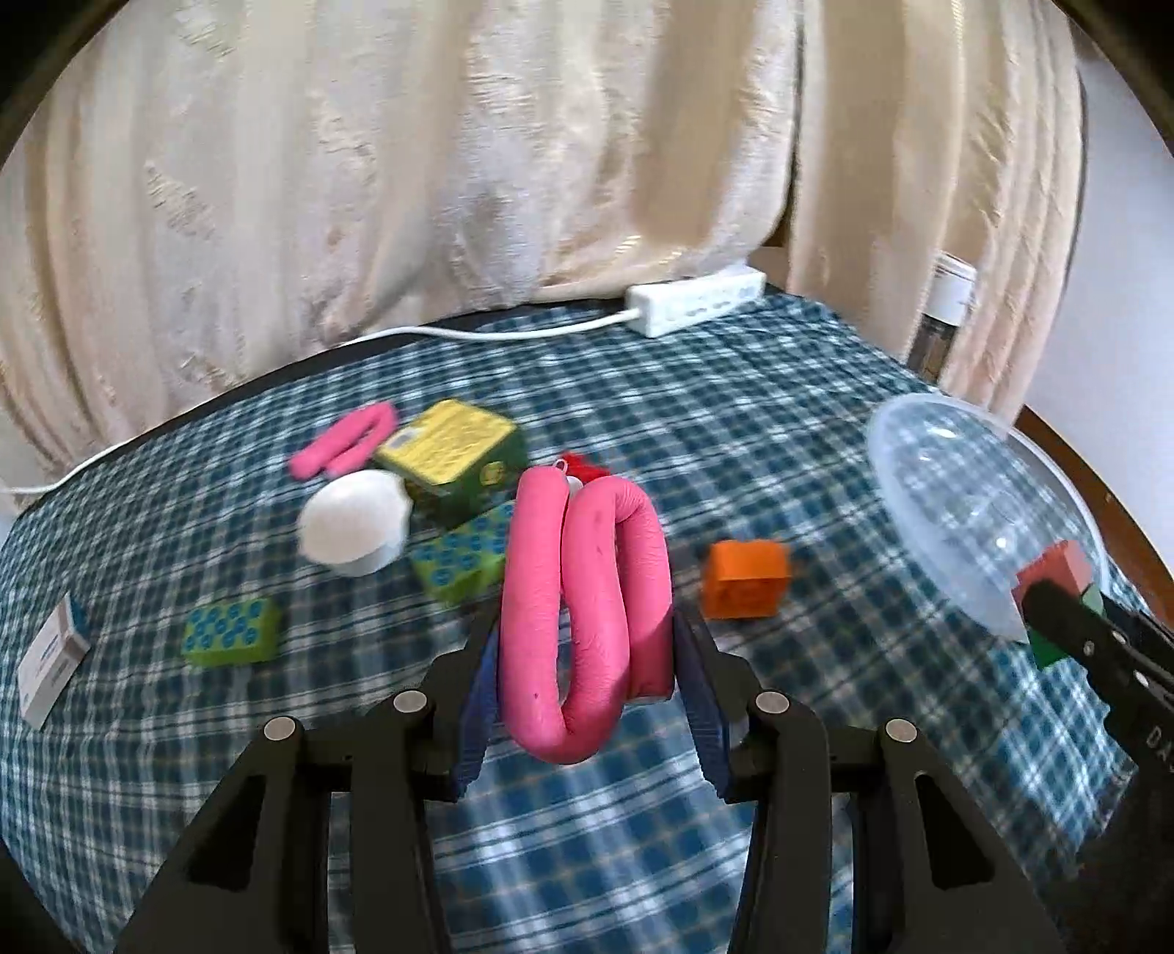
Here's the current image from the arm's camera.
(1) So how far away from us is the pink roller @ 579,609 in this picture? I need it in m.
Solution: Roughly 0.10 m.
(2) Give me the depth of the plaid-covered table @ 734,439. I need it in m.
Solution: Roughly 0.28 m.
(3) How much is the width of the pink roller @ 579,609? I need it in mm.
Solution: Roughly 43 mm.
